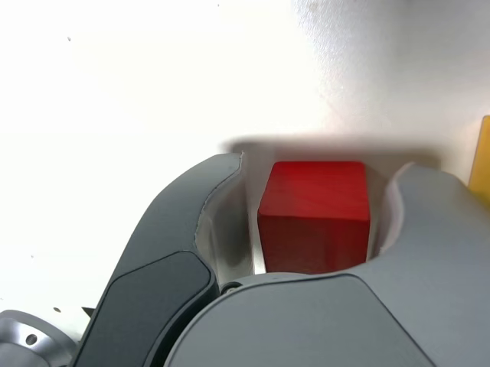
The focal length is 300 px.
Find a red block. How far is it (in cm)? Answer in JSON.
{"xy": [314, 210], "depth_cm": 10.8}
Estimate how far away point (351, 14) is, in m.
0.10
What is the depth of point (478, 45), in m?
0.10
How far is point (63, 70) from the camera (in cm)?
14.3
